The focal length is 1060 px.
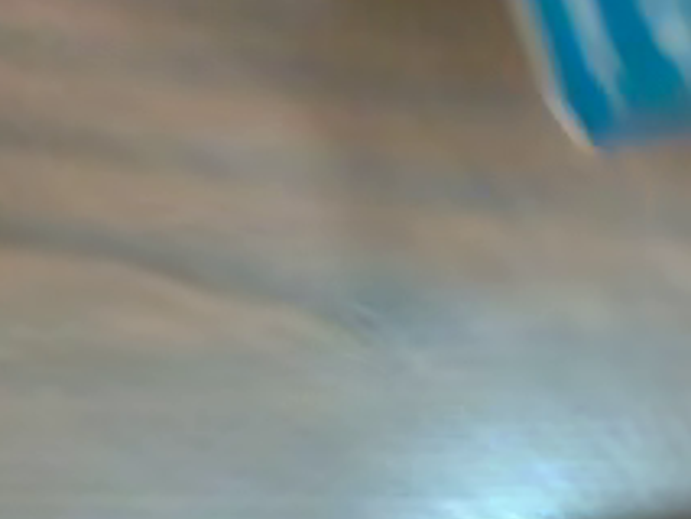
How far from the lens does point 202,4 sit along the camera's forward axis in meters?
0.165

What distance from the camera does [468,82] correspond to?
161 millimetres

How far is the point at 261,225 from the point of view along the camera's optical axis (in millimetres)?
168

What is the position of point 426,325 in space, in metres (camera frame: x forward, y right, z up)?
(0.167, 0.013, -0.011)

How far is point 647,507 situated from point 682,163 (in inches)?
2.22

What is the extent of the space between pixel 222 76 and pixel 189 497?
6.8cm

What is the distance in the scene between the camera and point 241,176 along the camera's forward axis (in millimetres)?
168

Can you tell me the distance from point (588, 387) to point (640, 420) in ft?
0.033

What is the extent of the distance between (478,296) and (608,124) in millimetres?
44

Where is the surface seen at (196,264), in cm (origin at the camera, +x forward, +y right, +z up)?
(17.0, -2.3, -0.1)

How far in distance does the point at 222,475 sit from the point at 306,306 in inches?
1.25

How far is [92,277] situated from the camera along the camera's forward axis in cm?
17.3

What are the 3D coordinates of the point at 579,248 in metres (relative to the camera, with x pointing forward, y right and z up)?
(0.163, 0.037, 0.002)

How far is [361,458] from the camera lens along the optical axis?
17.2 cm

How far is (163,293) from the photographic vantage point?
0.564 ft

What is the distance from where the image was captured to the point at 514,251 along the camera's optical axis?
16.4 centimetres

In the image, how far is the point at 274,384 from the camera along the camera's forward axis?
0.563 ft

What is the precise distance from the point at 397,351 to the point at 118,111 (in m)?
0.056
